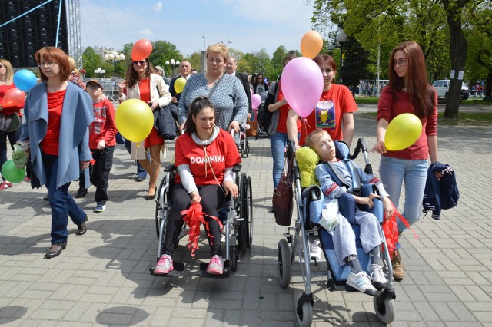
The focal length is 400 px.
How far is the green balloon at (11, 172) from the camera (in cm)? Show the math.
Edges: (2, 164), (23, 180)
Actual span ~ 28.5 cm
Span in the image = sqrt((23 - 2)**2 + (180 - 164)**2) = 26 px
Depth = focal length * actual span / span in the image = 400 * 28.5 / 26 = 438.5 cm
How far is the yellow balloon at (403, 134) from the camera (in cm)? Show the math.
Edges: (402, 113), (402, 149)
Actual span ~ 28.5 cm
Span in the image = 149 - 113 = 36 px
Depth = focal length * actual span / span in the image = 400 * 28.5 / 36 = 316.7 cm
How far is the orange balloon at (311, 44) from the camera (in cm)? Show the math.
Edges: (311, 30), (311, 59)
Actual span ~ 36.1 cm
Span in the image = 59 - 30 = 29 px
Depth = focal length * actual span / span in the image = 400 * 36.1 / 29 = 497.9 cm
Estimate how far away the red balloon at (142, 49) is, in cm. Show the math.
Edges: (141, 39), (141, 60)
Actual span ~ 29.5 cm
Span in the image = 60 - 39 = 21 px
Depth = focal length * actual span / span in the image = 400 * 29.5 / 21 = 561.9 cm
